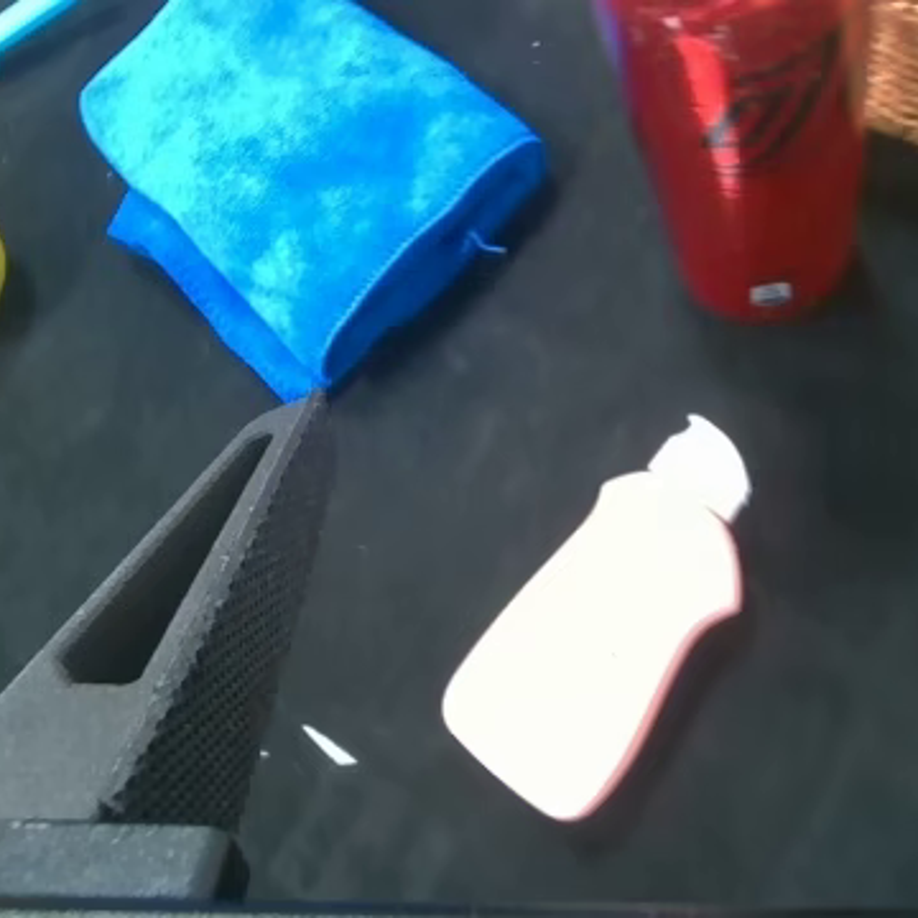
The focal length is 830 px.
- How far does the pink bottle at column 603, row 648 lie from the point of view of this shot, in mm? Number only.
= 229
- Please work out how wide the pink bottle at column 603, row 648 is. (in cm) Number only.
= 4.7
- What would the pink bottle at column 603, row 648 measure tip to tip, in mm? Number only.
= 112
